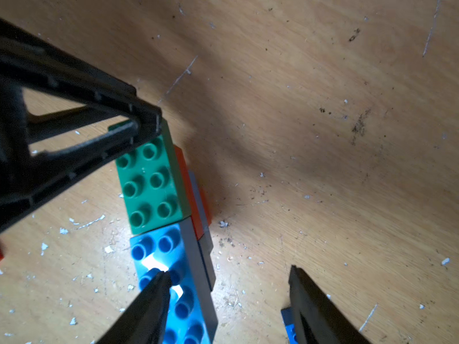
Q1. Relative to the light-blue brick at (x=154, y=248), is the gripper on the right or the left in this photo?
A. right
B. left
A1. A

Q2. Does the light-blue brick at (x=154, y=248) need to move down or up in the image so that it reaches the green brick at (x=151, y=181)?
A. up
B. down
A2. A

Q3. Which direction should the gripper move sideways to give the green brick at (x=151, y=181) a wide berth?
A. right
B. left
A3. A

